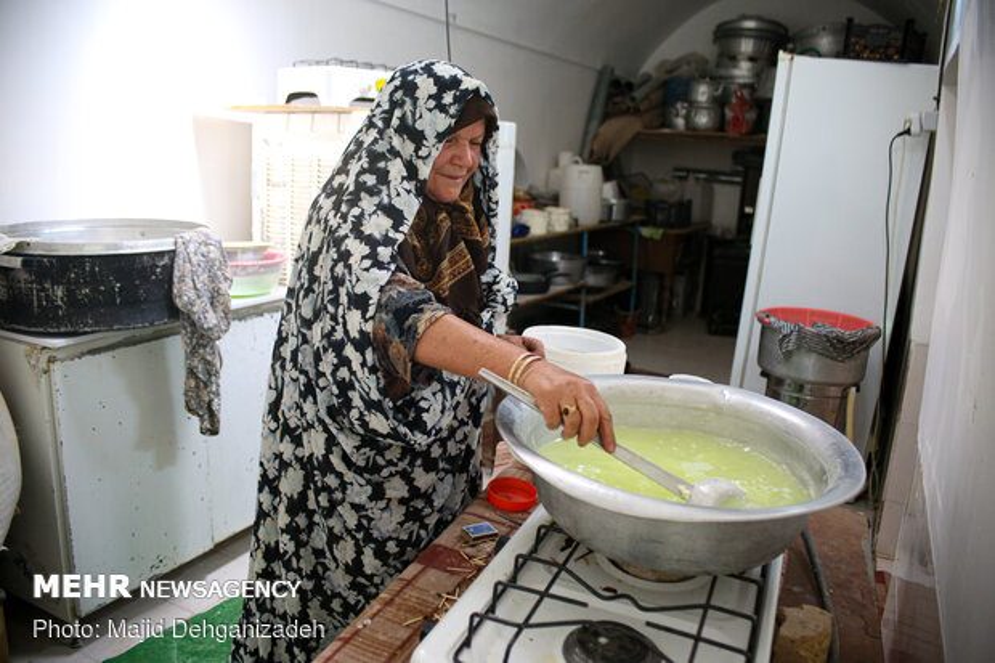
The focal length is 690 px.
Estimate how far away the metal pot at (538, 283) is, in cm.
499.6
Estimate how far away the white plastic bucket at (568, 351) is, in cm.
180.7
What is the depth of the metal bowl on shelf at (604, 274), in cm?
583.2
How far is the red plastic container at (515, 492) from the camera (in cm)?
138.7
